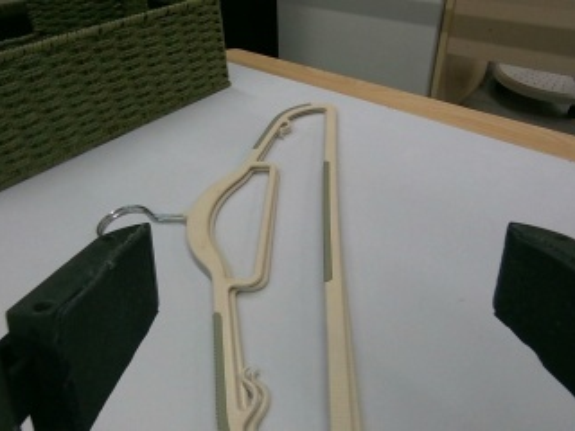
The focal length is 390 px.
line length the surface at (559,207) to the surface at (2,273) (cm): 46
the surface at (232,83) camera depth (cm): 57
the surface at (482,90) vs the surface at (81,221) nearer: surface at (81,221)
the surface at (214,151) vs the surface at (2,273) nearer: surface at (2,273)
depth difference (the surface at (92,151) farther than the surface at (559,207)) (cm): 12
